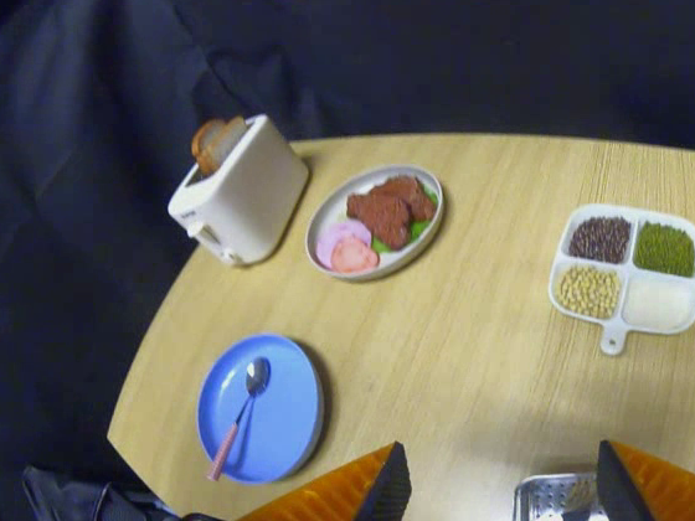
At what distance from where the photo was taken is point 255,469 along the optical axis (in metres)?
0.414

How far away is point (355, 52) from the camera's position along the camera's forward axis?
670 millimetres

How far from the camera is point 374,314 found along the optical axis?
0.471 m

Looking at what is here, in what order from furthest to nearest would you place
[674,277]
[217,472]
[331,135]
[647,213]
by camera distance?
[331,135]
[217,472]
[647,213]
[674,277]

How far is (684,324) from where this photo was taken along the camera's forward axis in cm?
26.5

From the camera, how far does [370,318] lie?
47.1 cm

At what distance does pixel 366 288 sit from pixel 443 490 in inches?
11.11

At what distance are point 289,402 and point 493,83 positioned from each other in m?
0.590

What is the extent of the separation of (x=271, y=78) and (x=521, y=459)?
3.258 feet

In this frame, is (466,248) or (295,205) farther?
(295,205)

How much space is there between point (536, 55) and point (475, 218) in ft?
0.958

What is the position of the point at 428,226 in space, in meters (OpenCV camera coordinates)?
(0.095, -0.047, 0.477)

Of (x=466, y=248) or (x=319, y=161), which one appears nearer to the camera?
(x=466, y=248)

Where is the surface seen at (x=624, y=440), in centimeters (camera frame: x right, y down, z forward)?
(21.6, 17.5, 24.6)

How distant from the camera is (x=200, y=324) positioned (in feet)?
2.128

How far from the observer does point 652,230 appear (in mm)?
342

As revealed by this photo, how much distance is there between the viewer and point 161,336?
2.289 feet

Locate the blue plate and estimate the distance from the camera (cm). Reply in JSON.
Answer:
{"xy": [279, 434], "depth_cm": 42.7}
